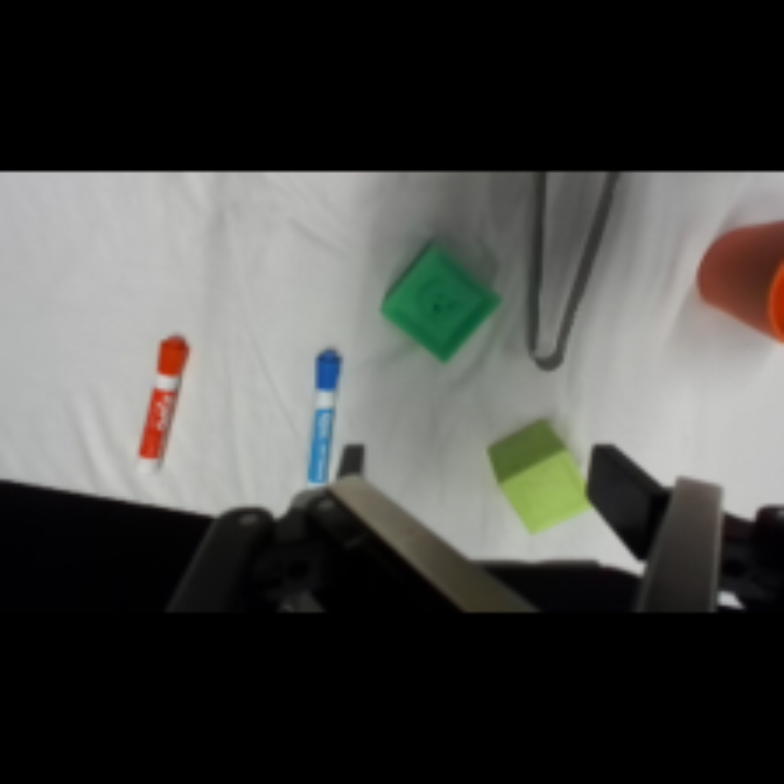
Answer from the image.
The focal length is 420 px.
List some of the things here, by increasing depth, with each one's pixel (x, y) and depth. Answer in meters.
- orange cup: [740, 274], 0.269 m
- green block: [435, 302], 0.272 m
- green block: [540, 481], 0.315 m
- blue marker: [327, 365], 0.324 m
- red marker: [173, 355], 0.328 m

